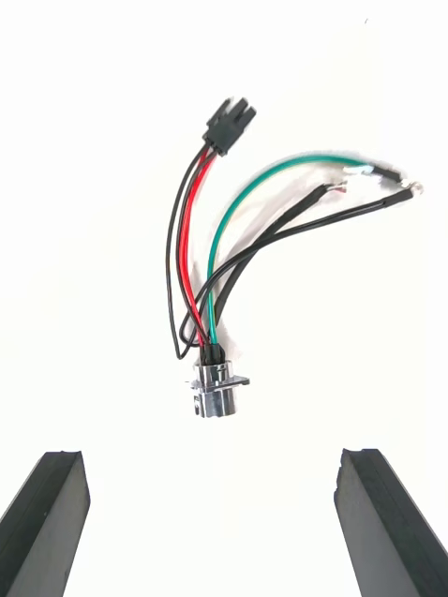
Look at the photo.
### In this picture, how far from the camera is the point at <238, 350>, in cm?
22.5 cm

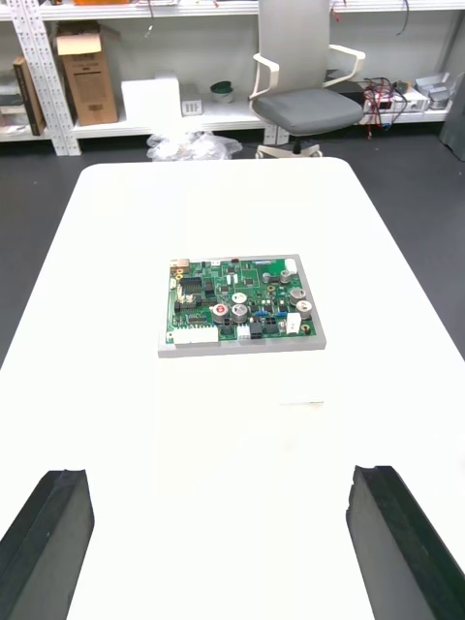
### In this picture, how far from the camera is the board seen at <240, 302>, in cm?
47.7 cm

